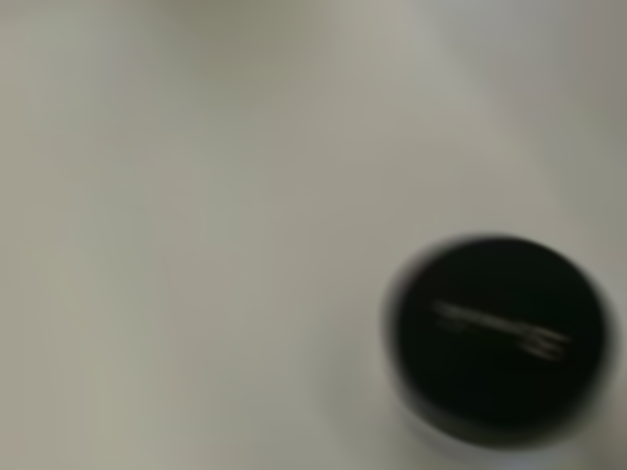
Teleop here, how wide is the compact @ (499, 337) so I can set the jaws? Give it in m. about 0.051 m
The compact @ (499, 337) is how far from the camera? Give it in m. about 0.245 m
